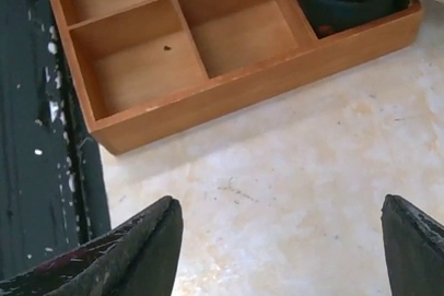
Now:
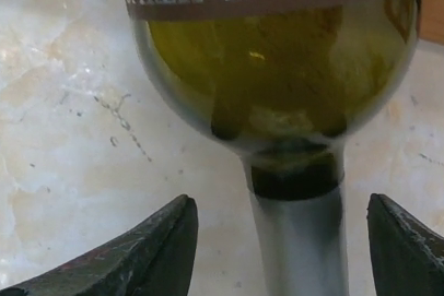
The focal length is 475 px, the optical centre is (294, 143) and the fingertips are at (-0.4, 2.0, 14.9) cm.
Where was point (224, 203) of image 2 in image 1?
[306, 202]
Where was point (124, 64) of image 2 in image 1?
[222, 166]
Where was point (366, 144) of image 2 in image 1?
[362, 133]
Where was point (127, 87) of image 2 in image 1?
[229, 175]
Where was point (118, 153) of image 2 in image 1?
[241, 206]
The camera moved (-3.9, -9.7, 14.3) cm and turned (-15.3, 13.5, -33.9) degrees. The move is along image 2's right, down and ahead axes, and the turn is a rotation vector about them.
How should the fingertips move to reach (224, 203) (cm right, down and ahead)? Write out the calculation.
Match in image 1: (306, 202)
Lens distortion: small
Without the rotation = (306, 202) rotated by (15.3, -13.5, 33.9) degrees = (200, 44)
Shift in y = 44 - 203 = -159 px
Pixels from centre = 44 - 143 = -99 px
Depth = (focal length * move down - pixels from centre * move ahead) / shift = (475 * (-9.7) - (-99) * 14.3) / (-159) = (-4607.5 - (-1415.7)) / (-159) = -3191.8 / (-159) = 20.1 cm
Right of the camera = (x - centre x) * depth / focal length = (224 - 294) * 20.1 / 475 = -3.0 cm
Down from the camera = (y - centre y) * depth / focal length = (203 - 143) * 20.1 / 475 = 2.5 cm
From the fingertips = (right, down, depth) - fingertips = (-3.0, 2.5, 20.1) - (-0.4, 2.0, 14.9) = (-2.6, 0.5, 5.2) cm
Between the fingers? no
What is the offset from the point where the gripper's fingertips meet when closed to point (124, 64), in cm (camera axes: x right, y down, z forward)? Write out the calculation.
Match in image 1: (222, 166)
Lens distortion: small
Without the rotation = (222, 166) rotated by (15.3, -13.5, 33.9) degrees = (141, -43)
Shift in y = -43 - 64 = -107 px
Pixels from centre = -43 - 143 = -186 px
Depth = (focal length * move down - pixels from centre * move ahead) / shift = (475 * (-9.7) - (-186) * 14.3) / (-107) = (-4607.5 - (-2659.8)) / (-107) = -1947.7 / (-107) = 18.2 cm
Right of the camera = (x - centre x) * depth / focal length = (124 - 294) * 18.2 / 475 = -6.5 cm
Down from the camera = (y - centre y) * depth / focal length = (64 - 143) * 18.2 / 475 = -3.0 cm
From the fingertips = (right, down, depth) - fingertips = (-6.5, -3.0, 18.2) - (-0.4, 2.0, 14.9) = (-6.1, -5.0, 3.3) cm
Between the fingers? no
